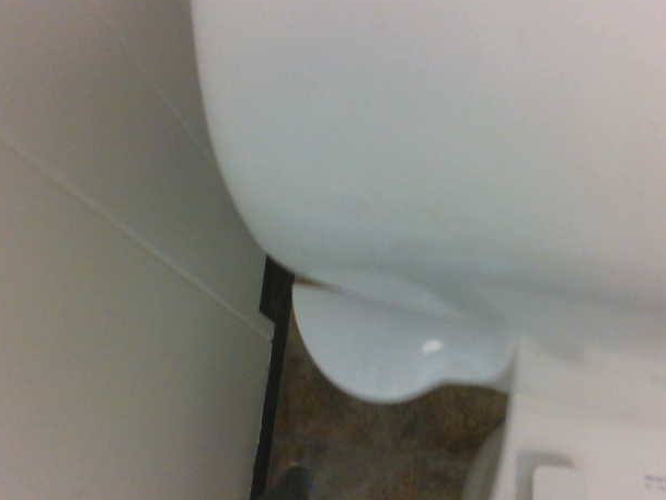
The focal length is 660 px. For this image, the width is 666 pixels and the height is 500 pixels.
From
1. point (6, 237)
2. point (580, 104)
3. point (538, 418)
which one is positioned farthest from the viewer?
point (538, 418)

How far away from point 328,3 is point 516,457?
15.47 inches

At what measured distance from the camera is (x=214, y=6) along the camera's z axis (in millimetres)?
166

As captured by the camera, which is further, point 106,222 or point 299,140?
point 106,222

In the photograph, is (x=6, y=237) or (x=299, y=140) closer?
(x=299, y=140)

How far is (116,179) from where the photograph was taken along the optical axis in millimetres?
409

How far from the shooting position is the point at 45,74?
0.34 m

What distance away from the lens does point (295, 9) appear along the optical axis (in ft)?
0.53

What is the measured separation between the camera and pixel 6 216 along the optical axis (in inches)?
12.37

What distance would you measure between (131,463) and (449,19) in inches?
15.26

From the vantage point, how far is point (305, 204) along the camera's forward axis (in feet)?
0.54

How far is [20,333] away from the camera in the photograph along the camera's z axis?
0.33 m

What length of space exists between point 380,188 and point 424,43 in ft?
0.11

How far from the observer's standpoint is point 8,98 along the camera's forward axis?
312 mm

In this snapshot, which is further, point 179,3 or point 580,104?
point 179,3

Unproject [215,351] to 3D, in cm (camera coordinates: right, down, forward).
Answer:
(-10.3, 8.8, 58.3)

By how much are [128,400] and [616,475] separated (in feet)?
1.09

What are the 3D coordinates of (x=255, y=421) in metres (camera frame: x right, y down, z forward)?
(-0.082, 0.182, 0.711)

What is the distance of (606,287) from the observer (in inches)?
5.92

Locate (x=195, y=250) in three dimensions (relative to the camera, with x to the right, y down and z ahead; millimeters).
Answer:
(-109, 0, 528)

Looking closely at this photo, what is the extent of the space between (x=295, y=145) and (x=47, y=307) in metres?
0.24

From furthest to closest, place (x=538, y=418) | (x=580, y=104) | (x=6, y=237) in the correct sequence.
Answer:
(x=538, y=418)
(x=6, y=237)
(x=580, y=104)
